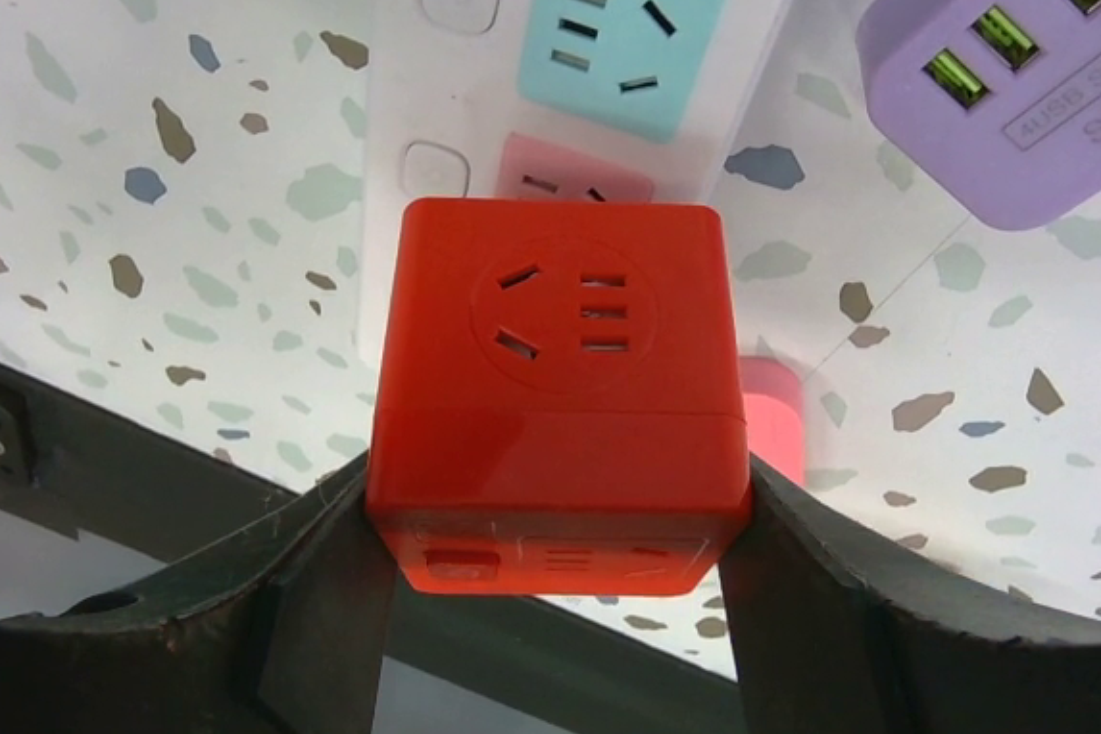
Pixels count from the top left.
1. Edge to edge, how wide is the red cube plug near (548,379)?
6.1 cm
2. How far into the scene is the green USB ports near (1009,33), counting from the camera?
12.7 cm
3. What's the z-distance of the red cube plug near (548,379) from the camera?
12.5 cm
